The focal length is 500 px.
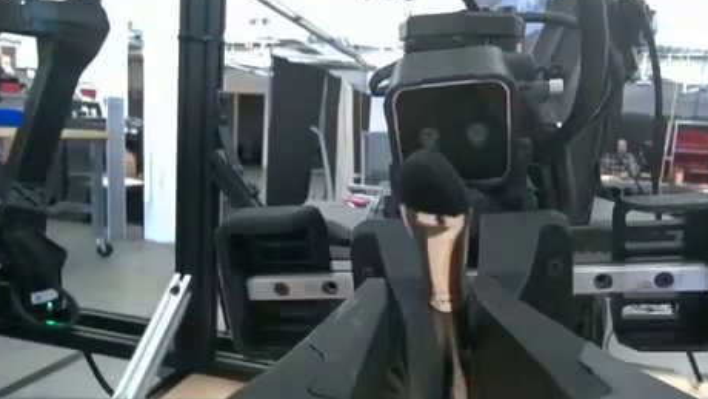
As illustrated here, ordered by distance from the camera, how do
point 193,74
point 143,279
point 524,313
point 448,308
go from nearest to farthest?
point 524,313 < point 448,308 < point 193,74 < point 143,279

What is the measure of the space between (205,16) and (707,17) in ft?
15.526

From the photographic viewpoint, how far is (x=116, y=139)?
3.973 meters

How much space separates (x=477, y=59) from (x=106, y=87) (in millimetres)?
4603

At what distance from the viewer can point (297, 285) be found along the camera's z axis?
0.647 feet

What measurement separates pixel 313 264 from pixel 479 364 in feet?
0.372

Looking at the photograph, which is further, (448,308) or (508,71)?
(508,71)

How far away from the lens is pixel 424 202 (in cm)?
9.3

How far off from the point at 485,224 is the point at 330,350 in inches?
4.26

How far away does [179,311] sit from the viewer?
19.92 inches

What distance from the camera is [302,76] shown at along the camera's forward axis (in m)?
3.421

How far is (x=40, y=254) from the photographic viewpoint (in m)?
0.599

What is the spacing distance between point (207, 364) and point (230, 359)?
2.4 centimetres

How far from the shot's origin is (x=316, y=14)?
4.617m

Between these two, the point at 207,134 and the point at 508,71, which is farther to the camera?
the point at 207,134

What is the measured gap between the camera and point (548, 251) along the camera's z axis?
15.9cm

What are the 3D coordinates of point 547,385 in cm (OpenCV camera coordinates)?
(2.6, 2.5, 6.5)

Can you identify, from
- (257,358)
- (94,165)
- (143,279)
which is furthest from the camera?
(94,165)

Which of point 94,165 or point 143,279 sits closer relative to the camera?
point 143,279

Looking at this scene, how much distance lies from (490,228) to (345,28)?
188.60 inches

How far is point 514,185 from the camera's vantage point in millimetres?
190

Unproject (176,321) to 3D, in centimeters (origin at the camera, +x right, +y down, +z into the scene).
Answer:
(-17.7, 12.2, 50.3)

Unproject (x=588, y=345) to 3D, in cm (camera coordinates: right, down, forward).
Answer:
(3.4, 2.1, 7.0)
